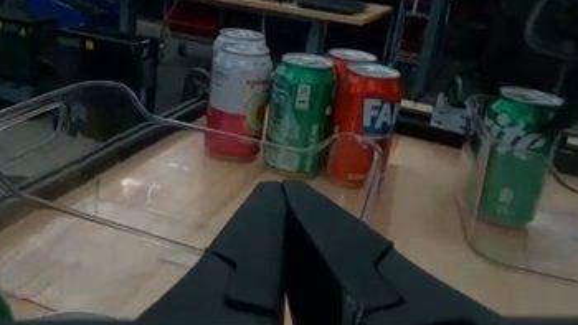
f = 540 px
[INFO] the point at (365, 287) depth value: 67 millimeters
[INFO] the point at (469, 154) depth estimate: 557 millimeters
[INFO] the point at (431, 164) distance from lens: 669 millimeters
